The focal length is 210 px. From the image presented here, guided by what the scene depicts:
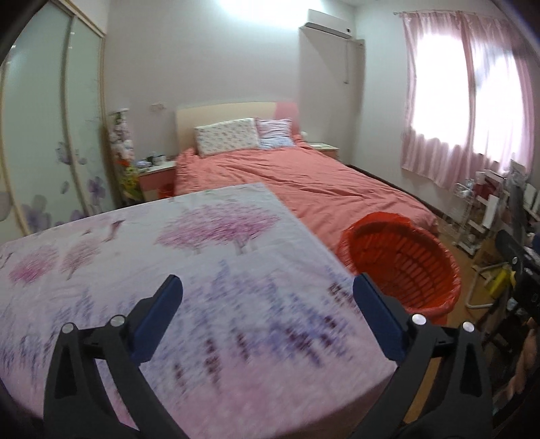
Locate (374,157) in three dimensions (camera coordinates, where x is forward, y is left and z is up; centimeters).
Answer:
(273.1, -159.3, 95.3)

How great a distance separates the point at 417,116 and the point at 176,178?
2756mm

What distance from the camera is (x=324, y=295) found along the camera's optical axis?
0.263m

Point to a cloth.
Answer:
(168, 270)

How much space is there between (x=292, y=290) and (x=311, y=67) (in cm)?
296.0

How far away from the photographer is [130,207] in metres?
0.505

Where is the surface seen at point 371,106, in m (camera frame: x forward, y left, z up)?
(2.492, -1.536, 1.707)

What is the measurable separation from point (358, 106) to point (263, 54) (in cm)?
168.9

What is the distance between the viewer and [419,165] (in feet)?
6.634

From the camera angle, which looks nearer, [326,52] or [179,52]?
[179,52]

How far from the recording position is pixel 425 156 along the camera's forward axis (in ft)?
6.152

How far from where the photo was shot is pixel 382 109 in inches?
91.33

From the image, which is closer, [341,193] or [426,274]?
[426,274]

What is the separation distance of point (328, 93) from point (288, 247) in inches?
116.25

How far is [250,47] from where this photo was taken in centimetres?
184.4

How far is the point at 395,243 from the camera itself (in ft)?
1.482

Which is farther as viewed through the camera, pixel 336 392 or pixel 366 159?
pixel 366 159

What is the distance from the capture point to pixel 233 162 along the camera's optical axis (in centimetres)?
177.8
